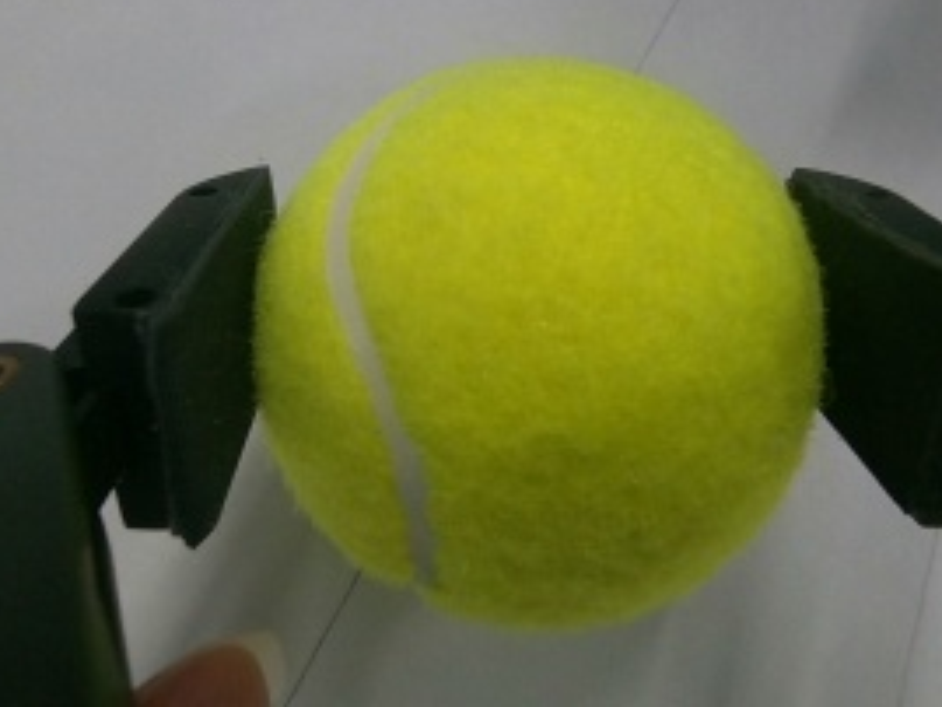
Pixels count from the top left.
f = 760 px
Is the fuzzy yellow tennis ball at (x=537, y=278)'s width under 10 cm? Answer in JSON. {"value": true}
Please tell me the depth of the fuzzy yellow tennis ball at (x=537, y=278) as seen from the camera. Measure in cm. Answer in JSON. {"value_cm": 7.6}
